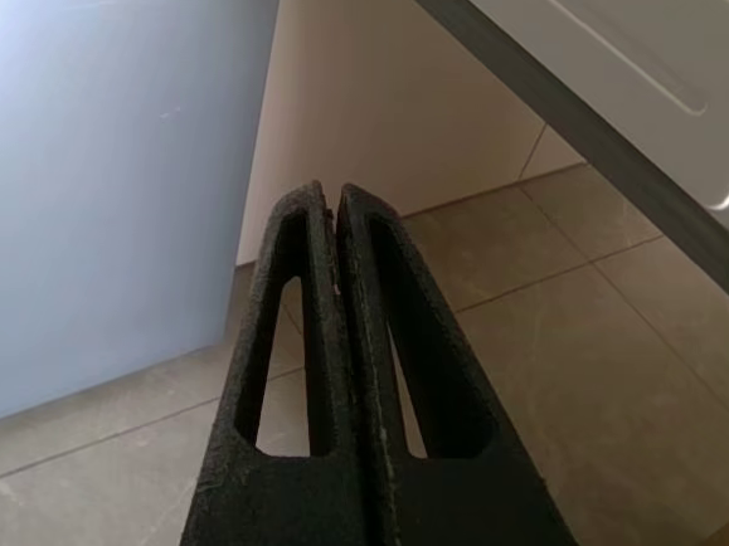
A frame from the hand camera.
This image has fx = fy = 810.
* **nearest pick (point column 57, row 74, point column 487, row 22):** point column 487, row 22
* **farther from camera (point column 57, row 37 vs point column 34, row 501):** point column 34, row 501
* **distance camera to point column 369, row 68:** 115.4 cm
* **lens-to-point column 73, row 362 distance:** 110.9 cm
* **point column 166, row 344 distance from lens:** 120.9 cm
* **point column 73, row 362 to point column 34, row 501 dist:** 19.4 cm
